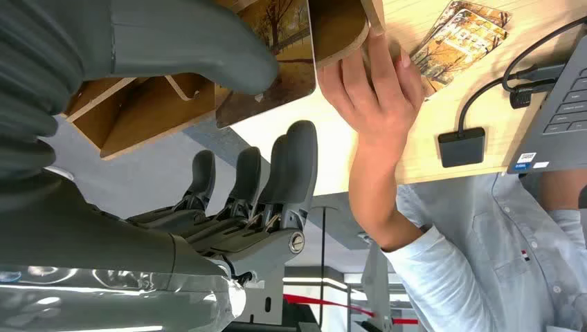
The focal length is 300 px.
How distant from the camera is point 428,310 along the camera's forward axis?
61.3 centimetres

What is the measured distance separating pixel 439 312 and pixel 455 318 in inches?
1.18

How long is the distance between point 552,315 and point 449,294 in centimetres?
27.0

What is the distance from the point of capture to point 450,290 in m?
0.595

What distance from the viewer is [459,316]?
1.946 ft

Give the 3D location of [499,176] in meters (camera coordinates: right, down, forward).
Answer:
(0.568, 0.019, 0.811)

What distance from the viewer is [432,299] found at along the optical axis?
23.72 inches

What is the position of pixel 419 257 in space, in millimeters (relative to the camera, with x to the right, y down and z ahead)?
(253, 175, 592)

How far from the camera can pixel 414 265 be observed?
0.596 meters

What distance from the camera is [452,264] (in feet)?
1.969

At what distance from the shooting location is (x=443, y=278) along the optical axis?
1.949ft

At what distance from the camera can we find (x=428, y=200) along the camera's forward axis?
81.3 cm

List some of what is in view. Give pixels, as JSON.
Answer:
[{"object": "card", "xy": [280, 66]}]
